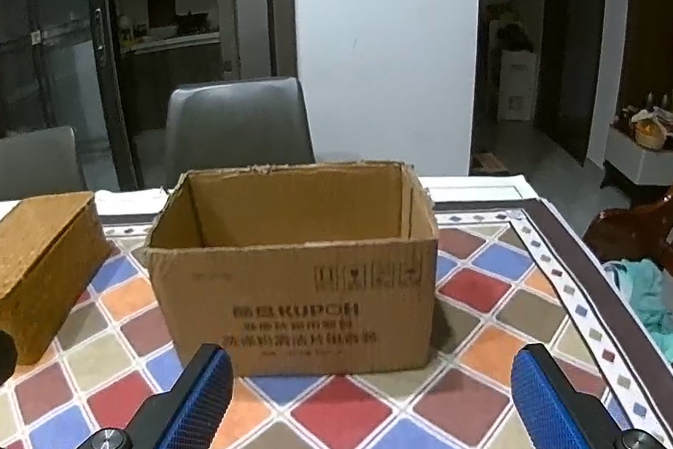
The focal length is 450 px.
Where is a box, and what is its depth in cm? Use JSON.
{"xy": [306, 270], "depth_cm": 33.4}
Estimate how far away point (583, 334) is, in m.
0.44
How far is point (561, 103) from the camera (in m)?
3.09
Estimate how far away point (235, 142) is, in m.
1.11
